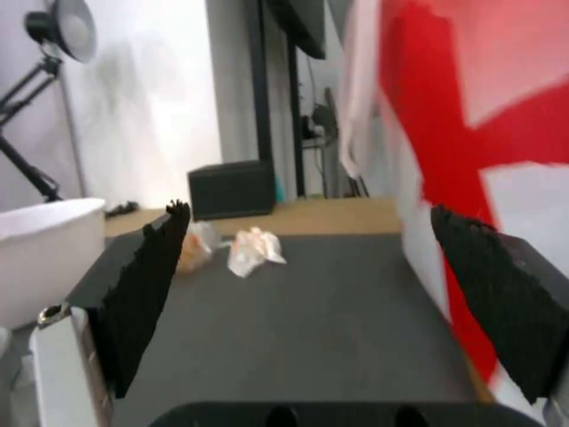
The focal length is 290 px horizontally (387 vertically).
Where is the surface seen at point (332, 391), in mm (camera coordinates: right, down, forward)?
(39, 110, 237)

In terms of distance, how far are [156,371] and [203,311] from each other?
9.0 cm

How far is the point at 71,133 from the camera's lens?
948mm

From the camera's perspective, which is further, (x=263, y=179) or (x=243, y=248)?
(x=263, y=179)

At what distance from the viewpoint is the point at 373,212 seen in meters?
0.68

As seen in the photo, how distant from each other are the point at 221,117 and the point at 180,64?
15.8 centimetres

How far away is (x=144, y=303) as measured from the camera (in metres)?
0.09

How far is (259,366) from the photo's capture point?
273mm

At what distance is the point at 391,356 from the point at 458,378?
0.05 m

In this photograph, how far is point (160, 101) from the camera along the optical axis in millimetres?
859

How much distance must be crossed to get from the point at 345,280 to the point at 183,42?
27.58 inches

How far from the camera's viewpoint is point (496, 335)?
90 millimetres

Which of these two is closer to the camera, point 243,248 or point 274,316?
point 274,316

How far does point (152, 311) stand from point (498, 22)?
0.619 ft

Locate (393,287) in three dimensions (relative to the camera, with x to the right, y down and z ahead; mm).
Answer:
(134, 69, 359)

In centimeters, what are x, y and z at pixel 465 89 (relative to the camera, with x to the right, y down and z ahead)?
(10.5, -5.5, 16.7)

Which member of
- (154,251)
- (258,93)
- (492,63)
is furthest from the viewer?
(258,93)

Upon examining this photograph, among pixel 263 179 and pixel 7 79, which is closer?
pixel 263 179

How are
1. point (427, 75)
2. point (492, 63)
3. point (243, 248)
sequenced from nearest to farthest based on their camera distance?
point (492, 63)
point (427, 75)
point (243, 248)

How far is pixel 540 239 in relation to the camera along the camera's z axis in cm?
14.4

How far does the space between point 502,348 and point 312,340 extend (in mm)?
224

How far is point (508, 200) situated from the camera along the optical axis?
0.15 meters

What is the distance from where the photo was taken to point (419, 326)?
0.29 metres
